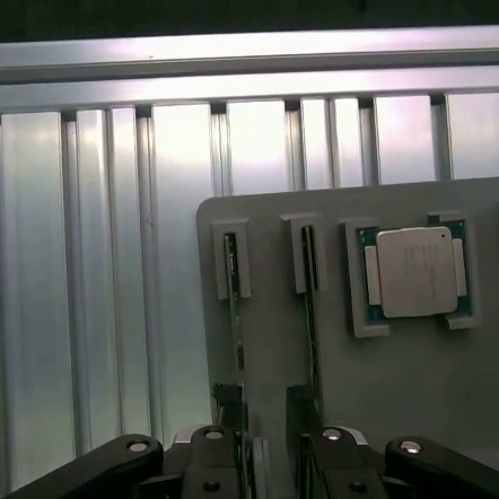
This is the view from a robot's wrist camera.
Q: is the grey holder plate @ (438, 379) down or up from the square silver processor chip in the photo? one word answer
A: down
Q: hey, quick one: which side does the square silver processor chip need to scoot toward to be centred horizontally in the picture?
A: left
Q: if the fingers only open to 1.8 centimetres, is the square silver processor chip too wide for them?
A: yes
Q: Tell me: right or left, which way does the grey holder plate @ (438, 379) have to move to be centred across the width of the photo?
A: left
